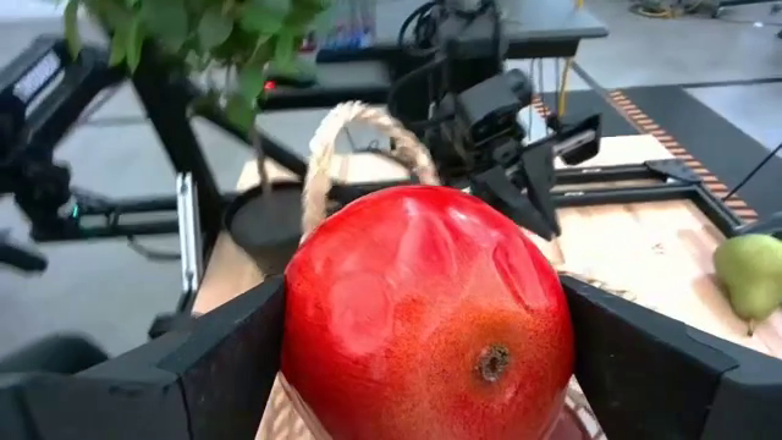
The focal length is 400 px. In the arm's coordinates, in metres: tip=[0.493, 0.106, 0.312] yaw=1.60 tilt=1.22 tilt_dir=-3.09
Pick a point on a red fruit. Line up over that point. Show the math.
Red fruit: at (427, 319)
Where the gripper would land: (426, 288)
Gap right in the image ≈ -0.002 m
Gap up in the image ≈ -0.023 m
Image right, in the arm's axes = (cos(yaw), sin(yaw)) = (cos(1.60), sin(1.60)) = (-0.029, 1.000)
Image up, in the arm's axes = (-sin(yaw), cos(yaw)) = (-1.000, -0.029)
Move = gap right · image right + gap up · image up = -0.002 · (-0.029, 1.000) + (-0.023) · (-1.000, -0.029) = (0.023, -0.001) m
Target = tip + move = (0.493, 0.106) + (0.023, -0.001) = (0.516, 0.105) m
Length of the move = √(0.023² + (-0.001)²) = 0.023 m
Lined up before moving (within 0.02 m)? 0.023 ≥ 0.02, so no
